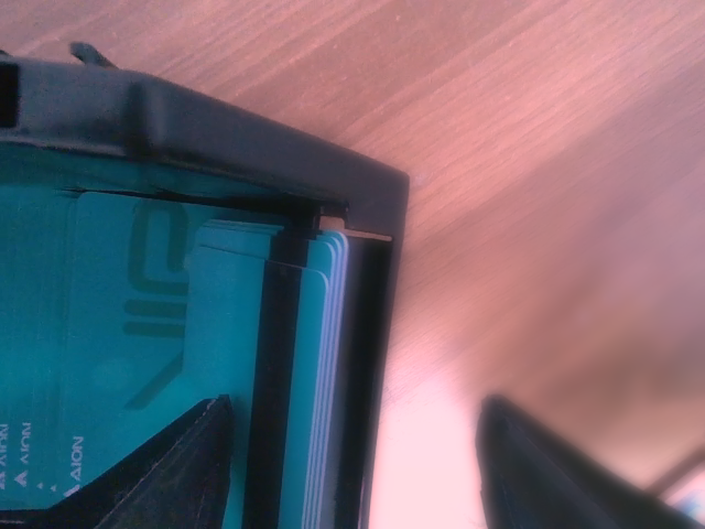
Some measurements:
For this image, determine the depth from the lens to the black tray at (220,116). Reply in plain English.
Looks like 2 inches.
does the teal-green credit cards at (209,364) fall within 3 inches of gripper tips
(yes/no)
yes
